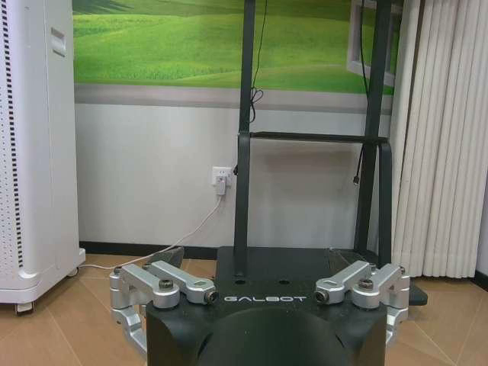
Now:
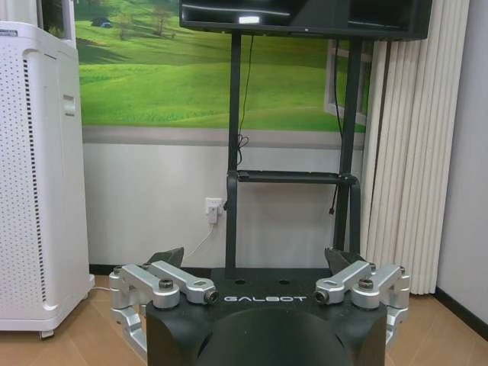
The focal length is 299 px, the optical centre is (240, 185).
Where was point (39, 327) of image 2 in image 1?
[14, 298]
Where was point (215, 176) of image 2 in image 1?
[224, 142]
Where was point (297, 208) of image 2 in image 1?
[316, 180]
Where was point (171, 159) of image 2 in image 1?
[175, 123]
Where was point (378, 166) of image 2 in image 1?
[410, 128]
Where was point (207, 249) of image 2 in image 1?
[213, 226]
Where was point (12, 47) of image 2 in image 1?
out of view
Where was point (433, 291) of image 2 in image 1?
[472, 275]
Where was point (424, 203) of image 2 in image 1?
[462, 171]
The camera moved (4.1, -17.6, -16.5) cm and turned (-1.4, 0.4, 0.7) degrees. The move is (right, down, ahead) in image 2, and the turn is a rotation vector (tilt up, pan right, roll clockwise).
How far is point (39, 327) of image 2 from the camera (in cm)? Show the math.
In image 1: (14, 298)
Lens distortion: small
Without the rotation = (14, 298) rotated by (1.4, -0.4, -0.7) degrees = (14, 293)
Parallax in y = 293 - 327 = -34 px
Pixels from centre = 293 - 185 = 108 px
Depth = (focal length · move down - pixels from centre · move ahead) / parallax = (299 · (-17.6) - 108 · (-16.5)) / (-34) = (-5262.4 - (-1782)) / (-34) = -3480.4 / (-34) = 102.4 cm
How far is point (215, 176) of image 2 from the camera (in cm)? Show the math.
In image 1: (224, 142)
Lens distortion: small
Without the rotation = (224, 142) rotated by (1.4, -0.4, -0.7) degrees = (221, 135)
Parallax in y = 135 - 176 = -41 px
Pixels from centre = 135 - 185 = -50 px
Depth = (focal length · move down - pixels from centre · move ahead) / parallax = (299 · (-17.6) - (-50) · (-16.5)) / (-41) = (-5262.4 - 825) / (-41) = -6087.4 / (-41) = 148.5 cm
